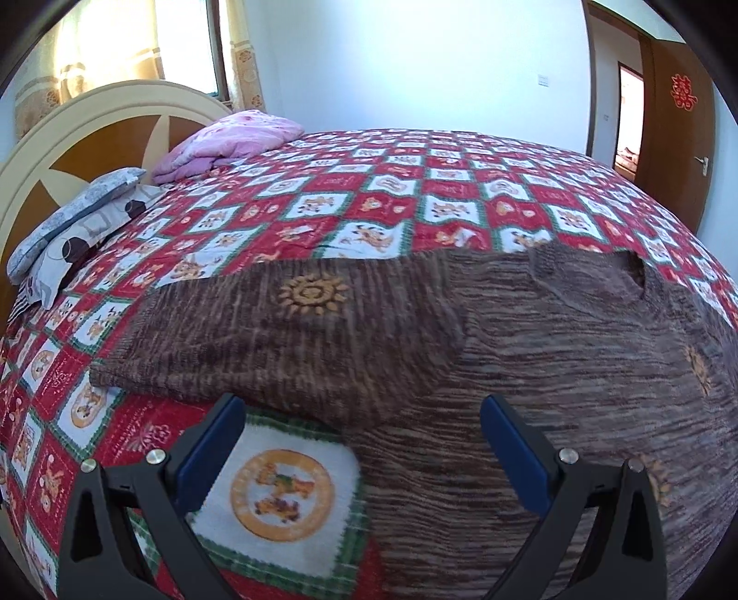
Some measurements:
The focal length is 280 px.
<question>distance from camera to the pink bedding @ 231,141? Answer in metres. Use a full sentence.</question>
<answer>Measured from the camera, the pink bedding @ 231,141 is 0.791 metres away.</answer>
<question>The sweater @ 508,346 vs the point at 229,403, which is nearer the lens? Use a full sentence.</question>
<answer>Between the point at 229,403 and the sweater @ 508,346, the nearer to the camera turns out to be the point at 229,403.</answer>
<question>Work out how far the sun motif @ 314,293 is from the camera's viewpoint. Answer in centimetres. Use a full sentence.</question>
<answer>The sun motif @ 314,293 lies at roughly 22.0 centimetres from the camera.</answer>
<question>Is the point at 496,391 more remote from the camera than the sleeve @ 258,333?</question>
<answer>nope</answer>
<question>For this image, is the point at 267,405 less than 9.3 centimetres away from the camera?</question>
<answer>nope</answer>
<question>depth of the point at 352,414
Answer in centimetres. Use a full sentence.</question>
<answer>From the viewpoint of this photo, the point at 352,414 is 14.2 centimetres away.</answer>
